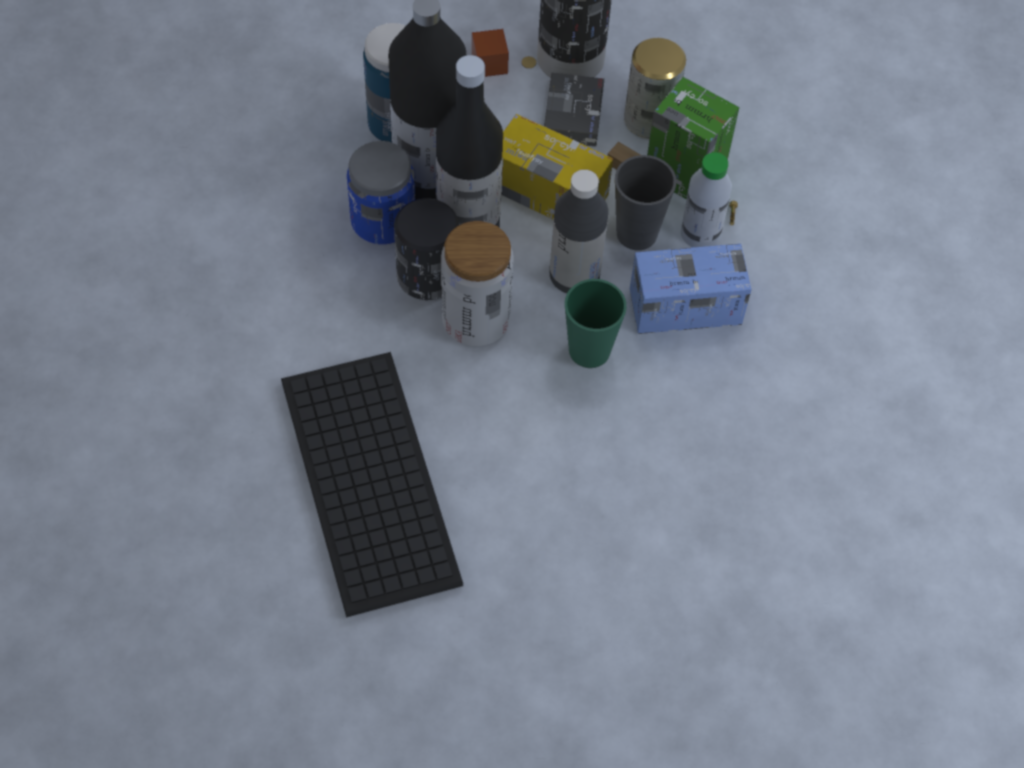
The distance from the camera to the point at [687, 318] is 2.02 meters.
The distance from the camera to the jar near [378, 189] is 2.00 meters.
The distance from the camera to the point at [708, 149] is 2.04 meters.
